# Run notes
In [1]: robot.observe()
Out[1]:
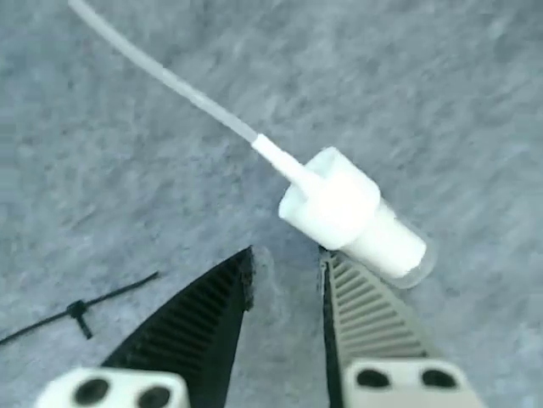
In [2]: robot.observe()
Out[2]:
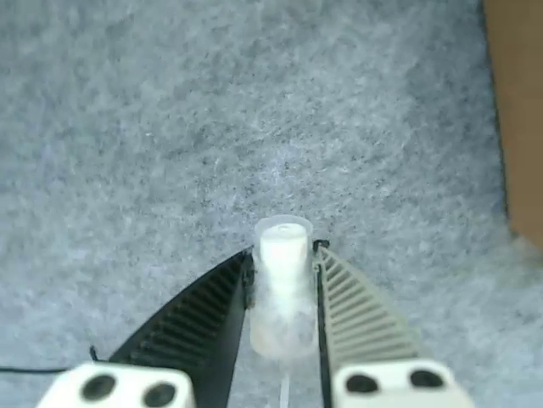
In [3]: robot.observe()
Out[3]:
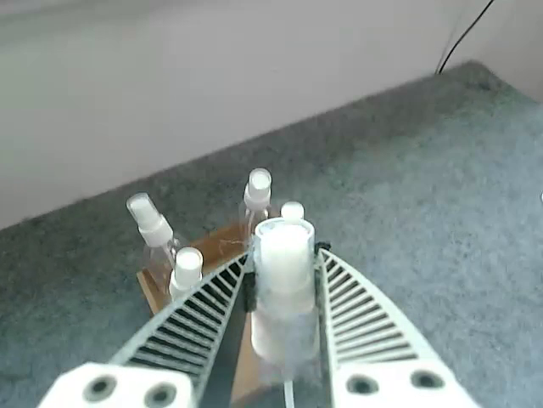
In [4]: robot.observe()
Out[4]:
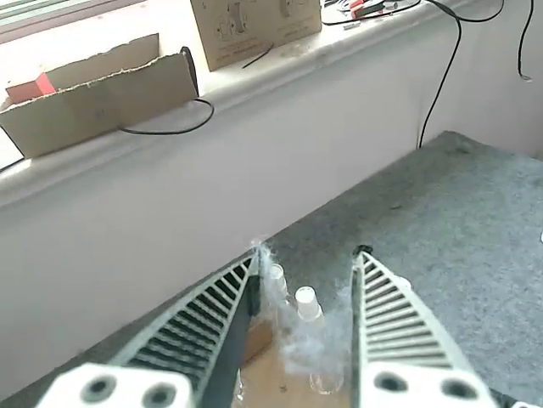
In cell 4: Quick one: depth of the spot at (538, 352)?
387 millimeters or so.
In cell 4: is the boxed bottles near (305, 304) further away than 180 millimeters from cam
yep
